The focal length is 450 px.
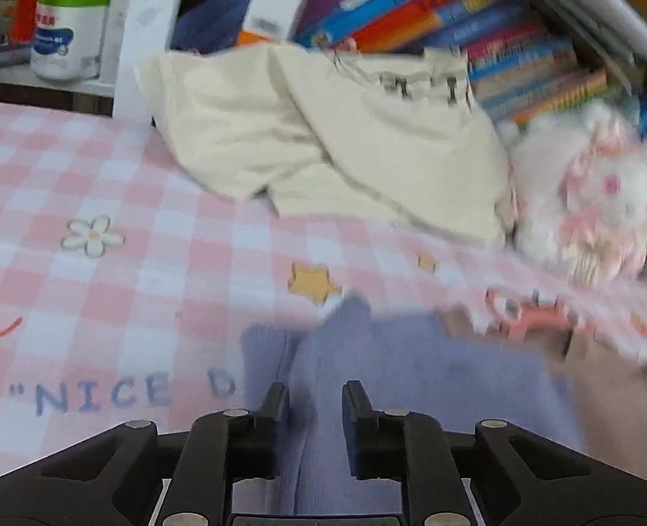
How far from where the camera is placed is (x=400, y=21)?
40.0 centimetres

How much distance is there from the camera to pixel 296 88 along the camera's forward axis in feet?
1.10

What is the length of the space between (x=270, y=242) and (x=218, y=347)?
0.10 meters

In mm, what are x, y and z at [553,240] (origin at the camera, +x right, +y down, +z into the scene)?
(224, -24, 395)

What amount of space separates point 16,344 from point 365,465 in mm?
174

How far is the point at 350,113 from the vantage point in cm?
35.7

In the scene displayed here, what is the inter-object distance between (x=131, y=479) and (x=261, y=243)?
228 mm

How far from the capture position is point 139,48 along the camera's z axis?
31.9cm

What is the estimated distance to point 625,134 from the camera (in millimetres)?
342

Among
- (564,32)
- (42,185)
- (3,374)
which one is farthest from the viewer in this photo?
(564,32)

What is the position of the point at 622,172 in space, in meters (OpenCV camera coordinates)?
(0.283, -0.089, 0.349)

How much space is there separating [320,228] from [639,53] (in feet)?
1.29

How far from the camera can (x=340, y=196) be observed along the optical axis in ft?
1.14

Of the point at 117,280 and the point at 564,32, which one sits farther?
the point at 564,32

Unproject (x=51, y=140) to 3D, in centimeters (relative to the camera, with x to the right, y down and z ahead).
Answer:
(-21.7, -10.1, 30.2)

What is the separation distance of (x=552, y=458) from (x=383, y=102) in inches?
13.68

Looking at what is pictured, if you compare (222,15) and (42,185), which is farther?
(222,15)

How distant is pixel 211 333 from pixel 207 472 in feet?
0.51

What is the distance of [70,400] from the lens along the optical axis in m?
0.17

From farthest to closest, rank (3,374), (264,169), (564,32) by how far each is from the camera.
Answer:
(564,32), (264,169), (3,374)

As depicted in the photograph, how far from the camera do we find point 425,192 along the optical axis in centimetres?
37.6

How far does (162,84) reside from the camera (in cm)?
31.2
